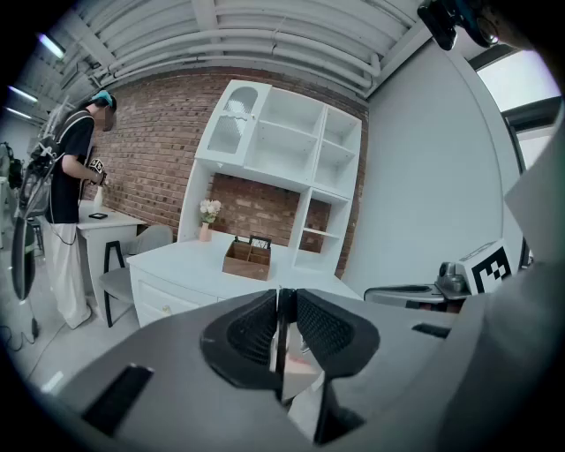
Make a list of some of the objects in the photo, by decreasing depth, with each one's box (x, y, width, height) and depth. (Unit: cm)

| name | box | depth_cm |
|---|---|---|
| pink flower vase | [200, 222, 11, 20] | 83.6 |
| brown wooden box | [222, 242, 49, 39] | 62.8 |
| white desk | [127, 231, 233, 96] | 37.0 |

